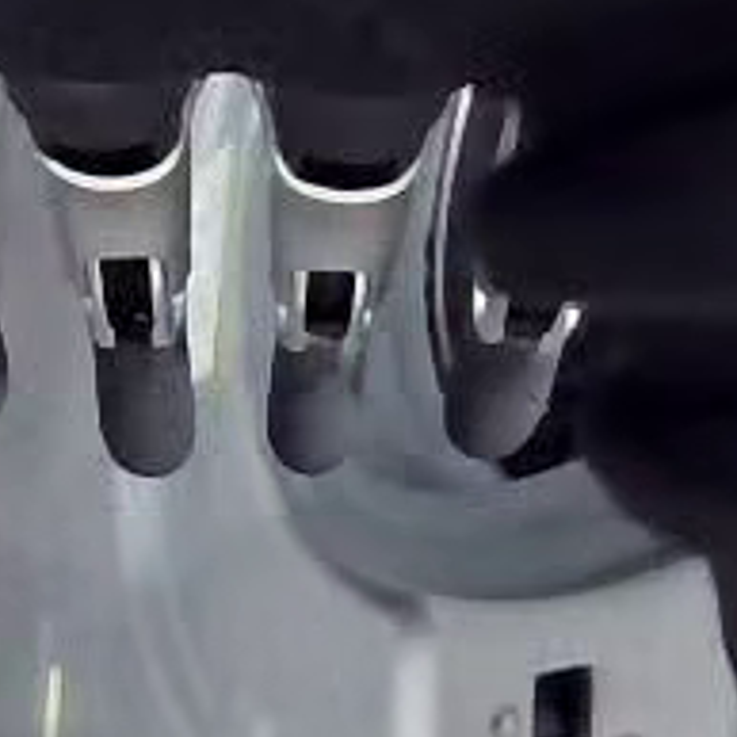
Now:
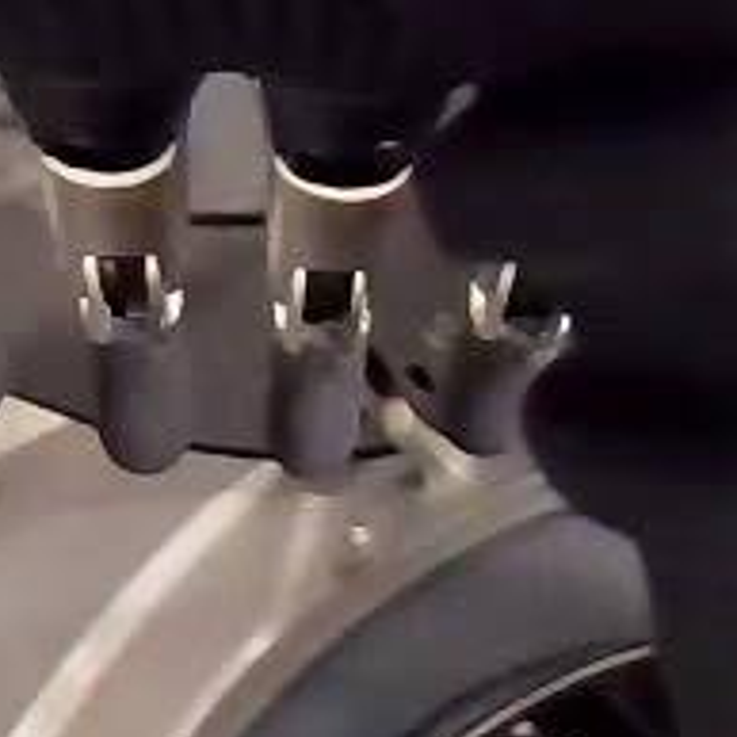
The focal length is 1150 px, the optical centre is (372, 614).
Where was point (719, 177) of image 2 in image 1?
on the gripper
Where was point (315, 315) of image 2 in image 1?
on the gripper
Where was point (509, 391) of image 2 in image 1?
on the gripper
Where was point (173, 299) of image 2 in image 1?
on the gripper
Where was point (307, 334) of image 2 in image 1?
on the gripper
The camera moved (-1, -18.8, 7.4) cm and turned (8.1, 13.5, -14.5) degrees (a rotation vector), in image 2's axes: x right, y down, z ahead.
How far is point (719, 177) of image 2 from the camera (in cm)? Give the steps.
Match in image 1: it moves with the camera, so can't triangulate
Estimated depth ≈ 5.3 cm
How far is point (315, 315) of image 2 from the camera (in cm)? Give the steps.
Match in image 1: it moves with the camera, so can't triangulate
Estimated depth ≈ 15.4 cm
